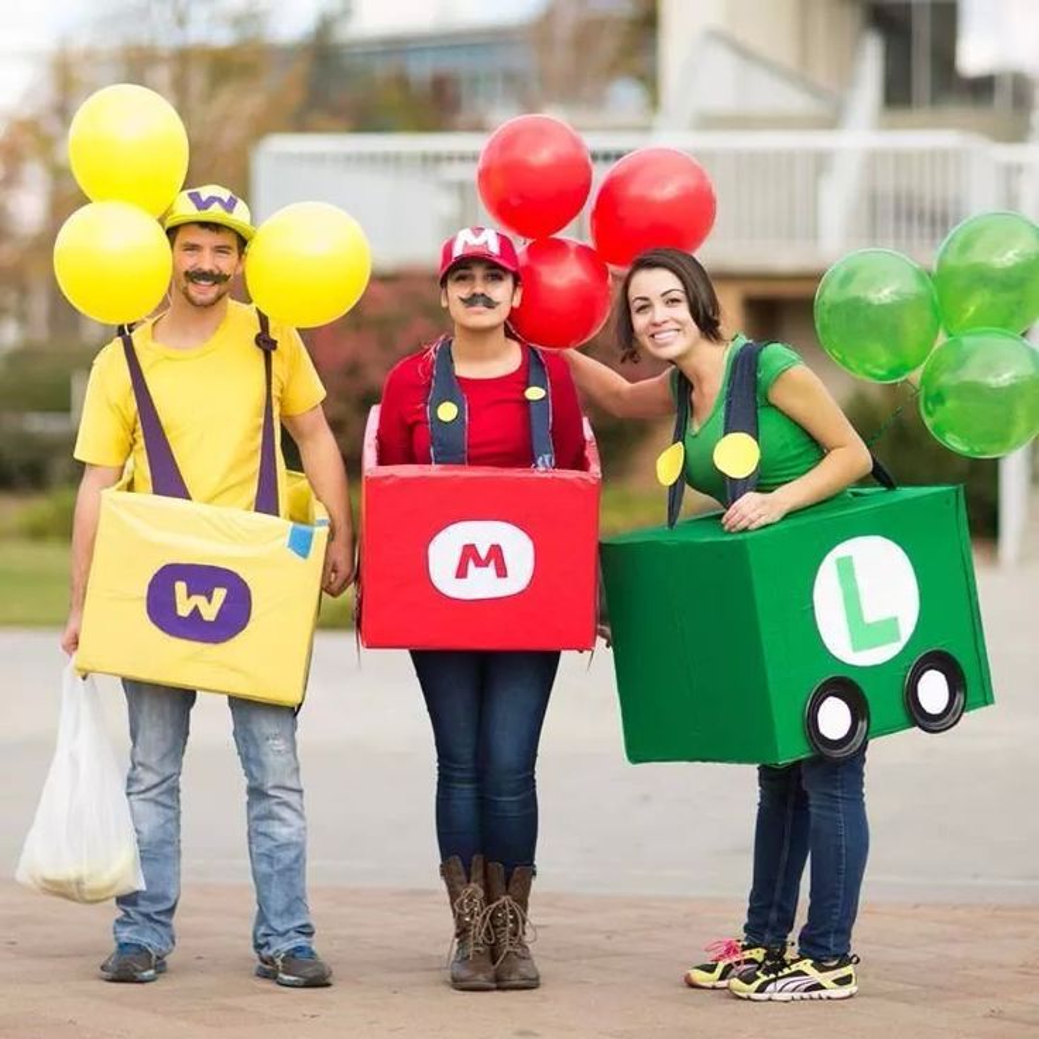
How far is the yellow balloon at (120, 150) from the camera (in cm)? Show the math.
Endpoints: (130, 83), (130, 204)
Real size ~ 29.3 cm
Size in pixels = 204 - 83 = 121 px
Focal length ~ 4730 px
Depth = focal length * real size / size in pixels = 4730 * 29.3 / 121 = 1145.4 cm
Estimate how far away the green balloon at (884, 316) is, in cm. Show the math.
Endpoints: (877, 248), (877, 384)
Real size ~ 32.7 cm
Size in pixels = 384 - 248 = 136 px
Depth = focal length * real size / size in pixels = 4730 * 32.7 / 136 = 1137.3 cm
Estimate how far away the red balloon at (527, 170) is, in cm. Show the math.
Endpoints: (534, 114), (534, 240)
Real size ~ 31.8 cm
Size in pixels = 240 - 114 = 126 px
Depth = focal length * real size / size in pixels = 4730 * 31.8 / 126 = 1193.8 cm
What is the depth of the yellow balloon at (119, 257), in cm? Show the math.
Endpoints: (112, 202), (112, 326)
Real size ~ 29.4 cm
Size in pixels = 326 - 202 = 124 px
Depth = focal length * real size / size in pixels = 4730 * 29.4 / 124 = 1121.5 cm
